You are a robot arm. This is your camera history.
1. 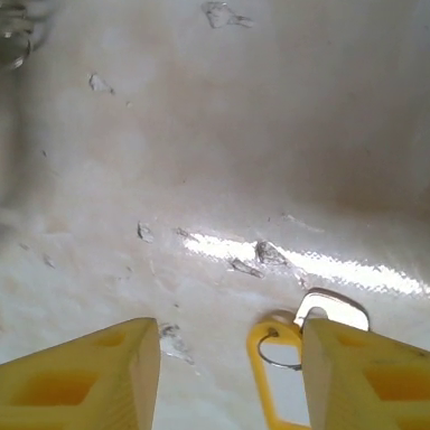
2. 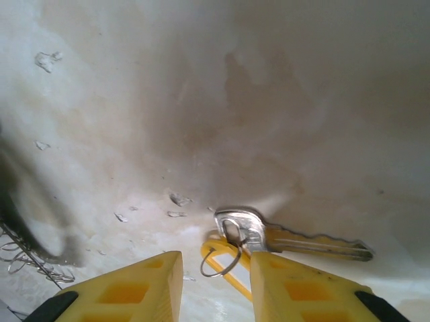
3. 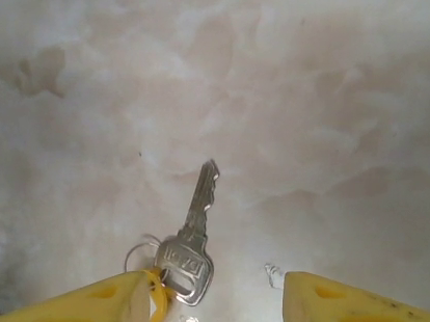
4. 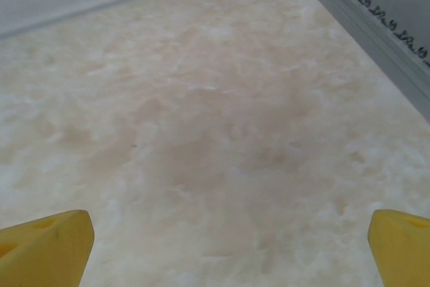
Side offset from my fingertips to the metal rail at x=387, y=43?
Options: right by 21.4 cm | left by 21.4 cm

right by 21.4 cm

